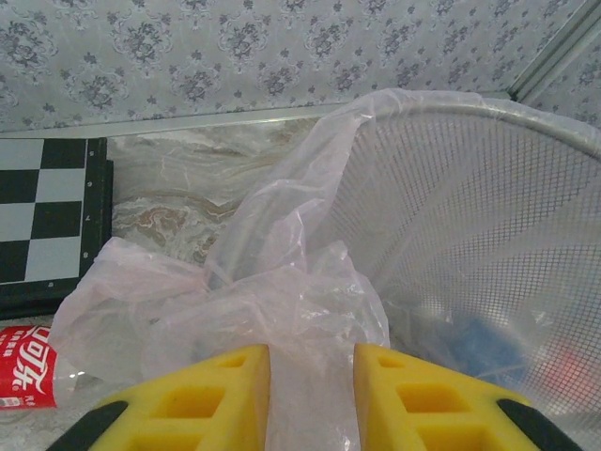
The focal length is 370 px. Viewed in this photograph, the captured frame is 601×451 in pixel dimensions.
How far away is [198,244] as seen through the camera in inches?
16.19

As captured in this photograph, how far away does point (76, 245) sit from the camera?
1.106 ft

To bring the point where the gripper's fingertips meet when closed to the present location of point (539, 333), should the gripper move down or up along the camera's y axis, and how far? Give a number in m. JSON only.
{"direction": "down", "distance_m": 0.033}

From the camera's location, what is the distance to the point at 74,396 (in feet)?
1.030

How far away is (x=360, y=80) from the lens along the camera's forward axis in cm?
58.5

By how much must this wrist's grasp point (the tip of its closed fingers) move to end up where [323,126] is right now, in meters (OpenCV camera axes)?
(0.007, -0.078, 0.065)

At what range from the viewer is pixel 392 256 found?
0.802 feet

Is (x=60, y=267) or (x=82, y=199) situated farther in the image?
(x=82, y=199)

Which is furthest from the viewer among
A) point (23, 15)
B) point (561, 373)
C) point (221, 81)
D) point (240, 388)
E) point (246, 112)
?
point (246, 112)

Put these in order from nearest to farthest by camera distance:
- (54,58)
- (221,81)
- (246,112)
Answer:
(54,58), (221,81), (246,112)

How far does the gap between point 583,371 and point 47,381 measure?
35.6cm

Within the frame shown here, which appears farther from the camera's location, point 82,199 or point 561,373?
point 82,199

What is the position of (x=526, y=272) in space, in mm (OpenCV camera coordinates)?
(137, 29, 227)

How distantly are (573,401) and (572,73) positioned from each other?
694 millimetres

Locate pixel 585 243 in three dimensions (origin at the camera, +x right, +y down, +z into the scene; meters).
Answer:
(0.153, 0.010, 0.198)

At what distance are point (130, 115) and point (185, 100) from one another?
7.4 centimetres

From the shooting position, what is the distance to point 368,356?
0.080 meters

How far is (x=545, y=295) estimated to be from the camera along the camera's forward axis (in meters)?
0.225

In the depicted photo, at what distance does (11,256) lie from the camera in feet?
1.045

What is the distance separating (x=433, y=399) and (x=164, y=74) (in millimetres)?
482

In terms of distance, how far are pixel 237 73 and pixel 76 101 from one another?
19.9 cm

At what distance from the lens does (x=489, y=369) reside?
0.851 feet

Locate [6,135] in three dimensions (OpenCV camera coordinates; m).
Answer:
(-0.356, -0.107, 0.433)

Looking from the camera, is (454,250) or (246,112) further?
(246,112)

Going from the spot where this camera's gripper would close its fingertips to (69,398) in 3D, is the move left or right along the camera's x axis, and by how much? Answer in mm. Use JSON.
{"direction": "left", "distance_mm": 203}

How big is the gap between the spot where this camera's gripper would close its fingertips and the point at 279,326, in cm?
1.2

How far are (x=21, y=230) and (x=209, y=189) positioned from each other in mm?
192
